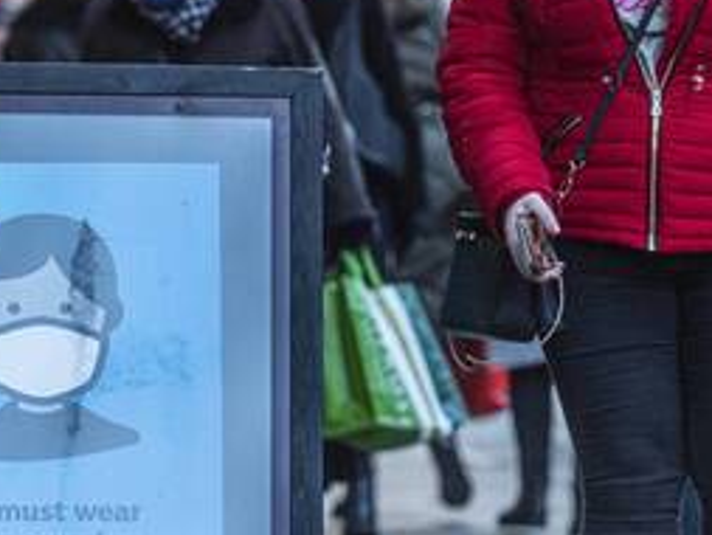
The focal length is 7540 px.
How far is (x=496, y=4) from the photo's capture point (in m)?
11.0

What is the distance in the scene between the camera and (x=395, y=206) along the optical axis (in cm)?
2111

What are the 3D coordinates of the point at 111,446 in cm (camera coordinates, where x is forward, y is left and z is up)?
(1168, 38, -28)

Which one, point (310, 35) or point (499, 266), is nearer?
point (499, 266)

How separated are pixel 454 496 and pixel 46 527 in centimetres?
1125

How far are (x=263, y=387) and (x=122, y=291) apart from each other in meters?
0.27

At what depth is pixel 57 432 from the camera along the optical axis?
11655mm

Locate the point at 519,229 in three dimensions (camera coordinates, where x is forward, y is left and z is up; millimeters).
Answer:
(10572, -229, 53)

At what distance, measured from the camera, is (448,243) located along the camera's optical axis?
22455 mm

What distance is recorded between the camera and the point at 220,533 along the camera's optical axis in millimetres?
11649

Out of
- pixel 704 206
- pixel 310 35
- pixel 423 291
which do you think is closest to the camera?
pixel 704 206

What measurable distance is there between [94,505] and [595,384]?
1109 millimetres

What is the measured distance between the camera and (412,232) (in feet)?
70.3

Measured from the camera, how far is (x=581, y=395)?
10.9 meters

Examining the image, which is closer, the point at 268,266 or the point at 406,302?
the point at 268,266

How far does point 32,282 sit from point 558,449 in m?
17.5

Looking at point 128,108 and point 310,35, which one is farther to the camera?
point 310,35

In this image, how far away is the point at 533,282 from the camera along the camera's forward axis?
10.7 metres

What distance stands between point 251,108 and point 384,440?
751 centimetres

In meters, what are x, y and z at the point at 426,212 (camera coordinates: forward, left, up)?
(22.20, -0.21, 0.16)

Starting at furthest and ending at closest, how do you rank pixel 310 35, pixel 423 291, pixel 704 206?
pixel 423 291
pixel 310 35
pixel 704 206

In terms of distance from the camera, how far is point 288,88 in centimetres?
1180

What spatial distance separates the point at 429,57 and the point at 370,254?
318 centimetres
